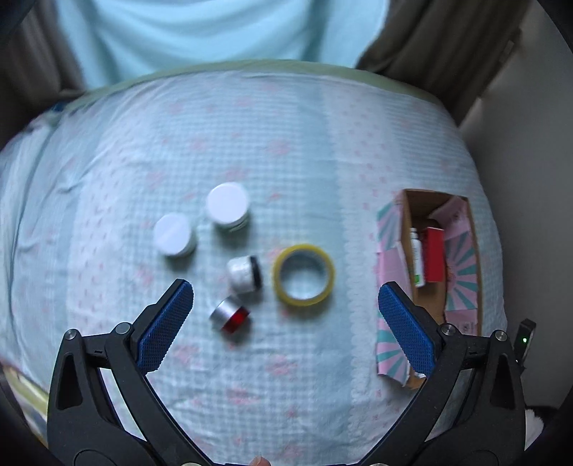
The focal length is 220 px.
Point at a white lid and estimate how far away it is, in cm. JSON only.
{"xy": [227, 199], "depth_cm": 33.3}
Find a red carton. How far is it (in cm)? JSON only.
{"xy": [432, 237], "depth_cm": 34.5}
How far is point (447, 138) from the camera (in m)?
0.495
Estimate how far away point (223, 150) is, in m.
0.416
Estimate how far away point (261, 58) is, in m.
0.703
